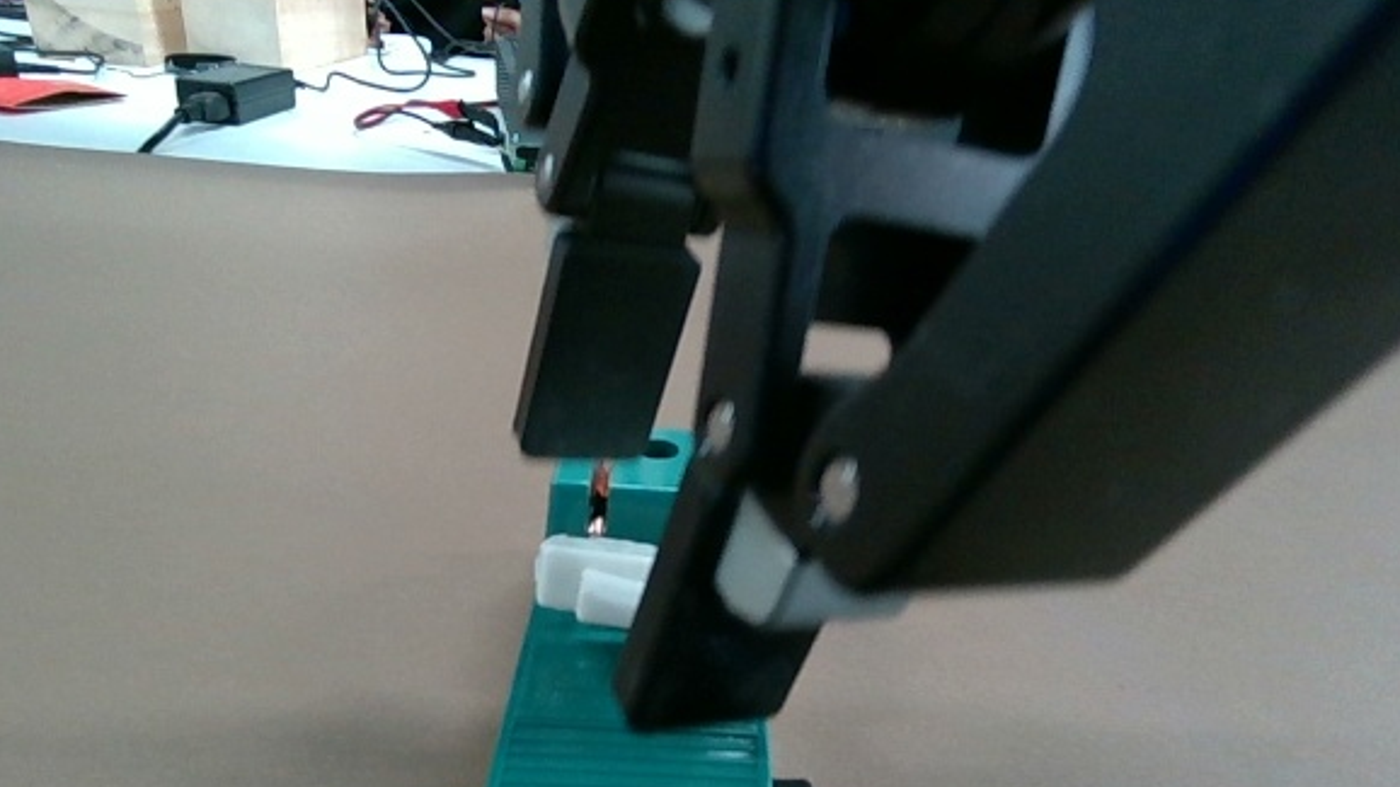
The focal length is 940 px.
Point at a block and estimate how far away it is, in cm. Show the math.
Position in the image: (257, 13)
Opposite edges: (185, 16), (364, 16)
Size in the image = 364 - 185 = 179 px
Actual size ≈ 17.4 cm
Depth = focal length · actual size / size in the image = 940 · 17.4 / 179 = 91.4 cm
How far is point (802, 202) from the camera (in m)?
0.094
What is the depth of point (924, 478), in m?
0.079
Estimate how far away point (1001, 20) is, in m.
0.090
